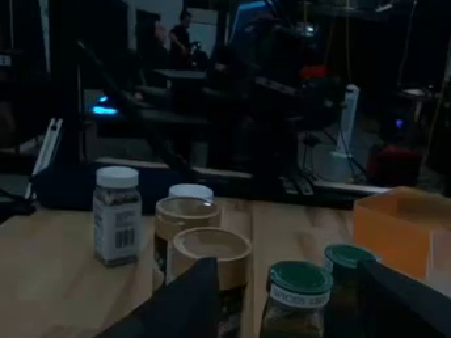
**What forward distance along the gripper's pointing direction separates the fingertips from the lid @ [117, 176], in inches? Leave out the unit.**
13.5

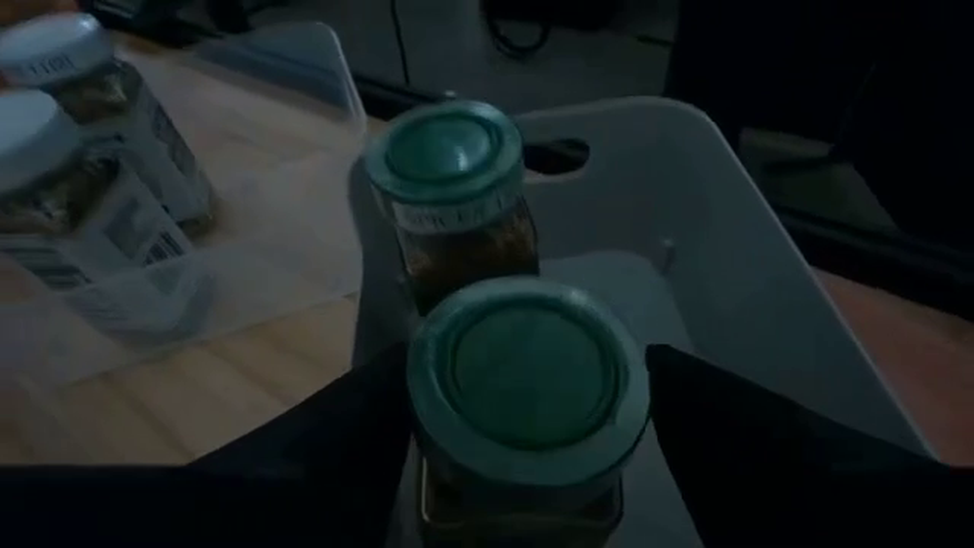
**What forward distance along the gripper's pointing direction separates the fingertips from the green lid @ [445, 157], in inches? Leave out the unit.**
1.7

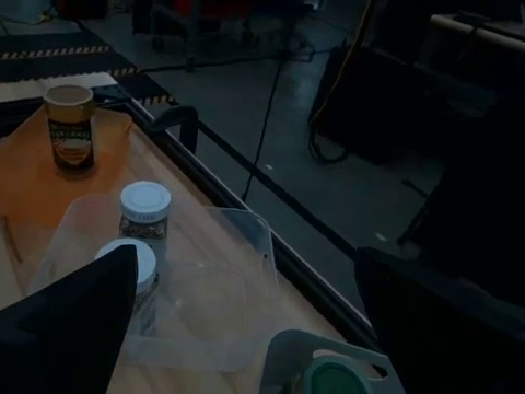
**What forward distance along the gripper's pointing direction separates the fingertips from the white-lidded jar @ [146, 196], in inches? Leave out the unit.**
8.0

